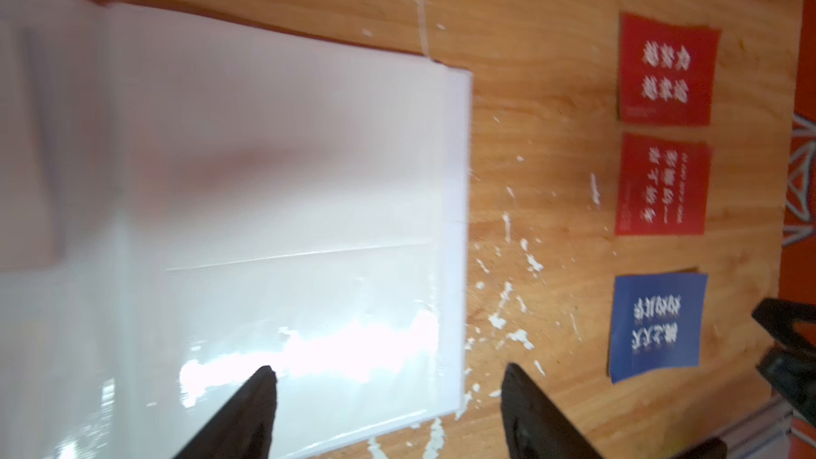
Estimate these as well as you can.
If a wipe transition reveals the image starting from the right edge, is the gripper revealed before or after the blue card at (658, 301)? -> after
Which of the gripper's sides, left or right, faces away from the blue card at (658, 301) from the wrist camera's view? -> left
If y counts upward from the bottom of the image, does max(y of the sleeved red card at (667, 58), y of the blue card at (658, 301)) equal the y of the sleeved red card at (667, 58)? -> yes
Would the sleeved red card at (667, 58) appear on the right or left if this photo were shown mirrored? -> left
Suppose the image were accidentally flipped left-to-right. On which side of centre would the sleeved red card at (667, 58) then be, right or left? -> left
